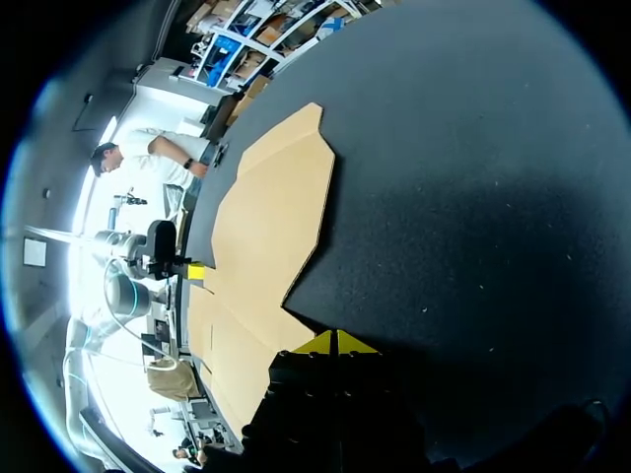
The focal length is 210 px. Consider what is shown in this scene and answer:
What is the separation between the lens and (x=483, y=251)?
6.2 centimetres

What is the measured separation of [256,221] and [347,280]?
0.412 feet

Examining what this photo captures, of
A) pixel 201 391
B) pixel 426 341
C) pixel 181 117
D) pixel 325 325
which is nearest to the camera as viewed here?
pixel 426 341

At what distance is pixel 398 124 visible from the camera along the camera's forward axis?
97 mm

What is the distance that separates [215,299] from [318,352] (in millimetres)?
239

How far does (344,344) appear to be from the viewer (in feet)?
0.282

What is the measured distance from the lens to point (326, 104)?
0.152m

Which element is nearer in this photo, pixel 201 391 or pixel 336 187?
pixel 336 187

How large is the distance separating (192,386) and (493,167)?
2888mm

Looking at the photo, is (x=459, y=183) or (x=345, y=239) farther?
(x=345, y=239)

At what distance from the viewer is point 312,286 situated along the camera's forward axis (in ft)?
0.401

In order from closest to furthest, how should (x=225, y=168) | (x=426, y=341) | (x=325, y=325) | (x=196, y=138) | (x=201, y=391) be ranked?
(x=426, y=341), (x=325, y=325), (x=225, y=168), (x=196, y=138), (x=201, y=391)

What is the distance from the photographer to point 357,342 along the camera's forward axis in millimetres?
86

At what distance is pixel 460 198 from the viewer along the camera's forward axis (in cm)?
7.0

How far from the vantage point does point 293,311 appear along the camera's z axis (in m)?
0.131

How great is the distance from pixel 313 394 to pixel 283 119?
0.879 feet

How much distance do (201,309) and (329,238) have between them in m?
0.300

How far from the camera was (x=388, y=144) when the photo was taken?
0.100 m

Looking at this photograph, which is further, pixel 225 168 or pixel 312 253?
pixel 225 168

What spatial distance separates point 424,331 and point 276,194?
155 mm

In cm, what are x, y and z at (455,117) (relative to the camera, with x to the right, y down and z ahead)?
(6.2, -6.7, 7.3)

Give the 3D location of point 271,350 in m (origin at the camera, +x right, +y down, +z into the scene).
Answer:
(-0.045, 0.074, 0.141)

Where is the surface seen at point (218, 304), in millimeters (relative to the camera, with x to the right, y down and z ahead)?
(-154, 70, 247)
